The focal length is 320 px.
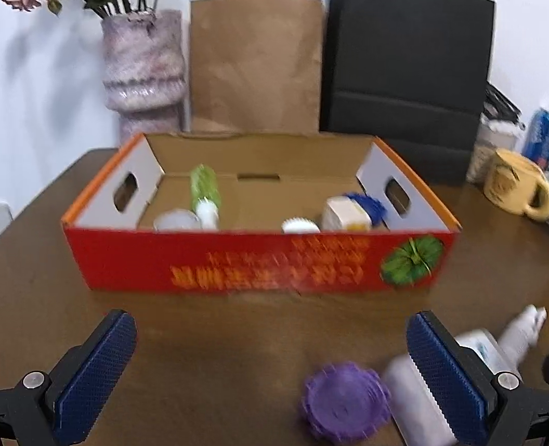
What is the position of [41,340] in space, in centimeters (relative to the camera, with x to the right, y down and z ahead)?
(-18.5, 9.5, 19.3)

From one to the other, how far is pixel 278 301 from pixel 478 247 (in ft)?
0.84

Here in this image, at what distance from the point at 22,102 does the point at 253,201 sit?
558 millimetres

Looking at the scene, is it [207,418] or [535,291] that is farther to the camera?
[535,291]

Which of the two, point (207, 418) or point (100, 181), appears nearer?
point (207, 418)

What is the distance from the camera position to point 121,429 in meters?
0.15

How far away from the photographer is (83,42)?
17.09 inches

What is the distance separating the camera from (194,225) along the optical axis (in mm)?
300

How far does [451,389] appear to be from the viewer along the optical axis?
70mm

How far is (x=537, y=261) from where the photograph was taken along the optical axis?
30.7 centimetres

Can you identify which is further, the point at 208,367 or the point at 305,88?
the point at 305,88

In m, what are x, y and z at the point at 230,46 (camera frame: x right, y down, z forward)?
(-0.064, -0.257, 0.415)

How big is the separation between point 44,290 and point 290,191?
0.31m

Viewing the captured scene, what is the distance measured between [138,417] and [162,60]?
0.41 metres

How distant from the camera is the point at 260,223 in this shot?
0.34 meters

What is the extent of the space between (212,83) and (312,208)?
0.25 meters

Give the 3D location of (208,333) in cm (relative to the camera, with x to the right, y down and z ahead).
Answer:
(-4.9, 8.2, 22.5)

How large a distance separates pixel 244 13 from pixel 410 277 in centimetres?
40.5

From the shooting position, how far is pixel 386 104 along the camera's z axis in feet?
1.34

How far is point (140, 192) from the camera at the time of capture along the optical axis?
34.5 cm

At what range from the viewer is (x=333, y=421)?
0.15m

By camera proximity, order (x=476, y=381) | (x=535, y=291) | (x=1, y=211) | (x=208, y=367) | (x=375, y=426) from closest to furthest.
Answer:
(x=476, y=381) → (x=375, y=426) → (x=208, y=367) → (x=535, y=291) → (x=1, y=211)

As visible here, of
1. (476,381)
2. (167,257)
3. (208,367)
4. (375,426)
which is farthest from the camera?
(167,257)
